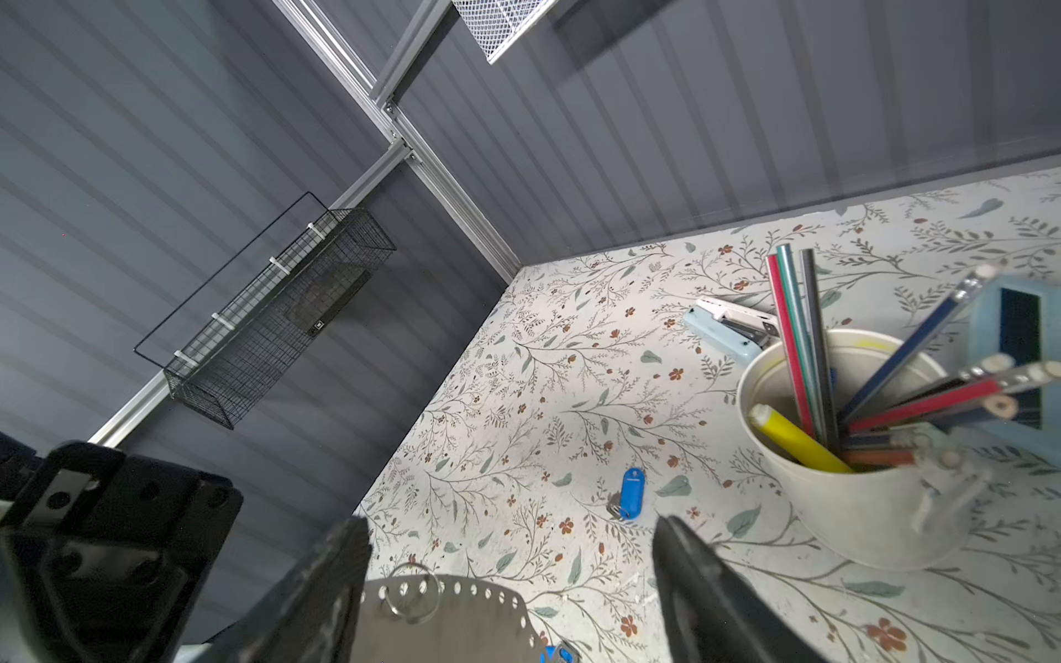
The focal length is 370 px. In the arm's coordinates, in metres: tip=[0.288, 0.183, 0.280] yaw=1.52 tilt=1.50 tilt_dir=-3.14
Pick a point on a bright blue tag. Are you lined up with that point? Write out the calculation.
Bright blue tag: pixel (631, 493)
Where the gripper would land if lowered straight down: below the picture
Offset right in the picture: about -0.042 m
Offset up in the picture: about 0.175 m
Picture right, in the arm's axes = (cos(yaw), sin(yaw)) = (cos(1.52), sin(1.52)) = (0.051, 0.999)
Picture up, in the arm's axes = (-sin(yaw), cos(yaw)) = (-0.999, 0.051)
Move = offset right * picture right + offset up * picture up = -0.042 * (0.051, 0.999) + 0.175 * (-0.999, 0.051) = (-0.177, -0.033) m
Goal = tip + move = (0.288, 0.183) + (-0.177, -0.033) = (0.111, 0.150) m
Length of the move = sqrt((-0.177)^2 + (-0.033)^2) = 0.180 m
Lined up (within 0.02 m)? 0.180 >= 0.02, so no
